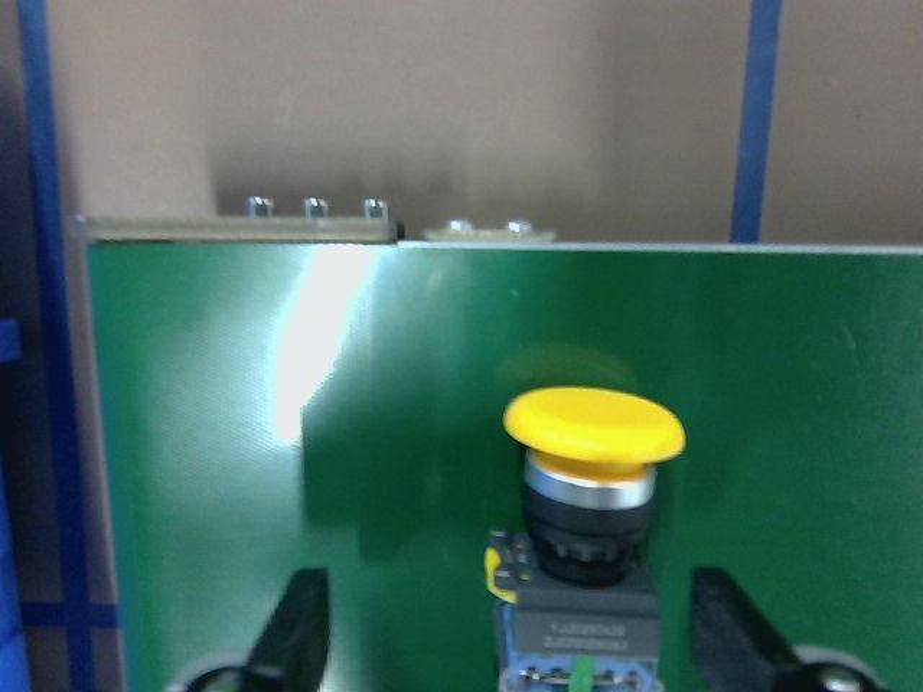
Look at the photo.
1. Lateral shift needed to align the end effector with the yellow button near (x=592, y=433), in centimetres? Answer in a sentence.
Relative to the jaws, the side-to-side position of the yellow button near (x=592, y=433) is 1.7 cm right.
